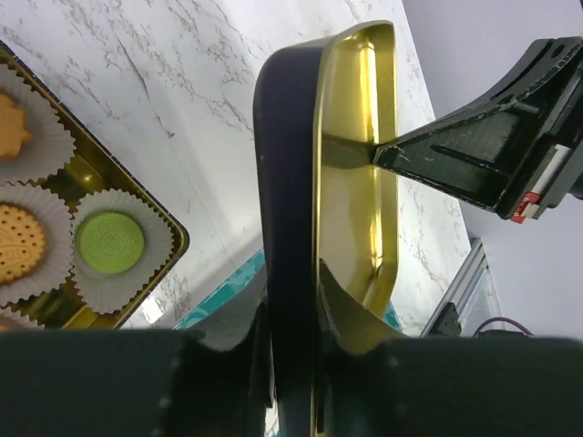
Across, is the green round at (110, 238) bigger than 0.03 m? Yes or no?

yes

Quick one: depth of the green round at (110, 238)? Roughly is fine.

0.26 m

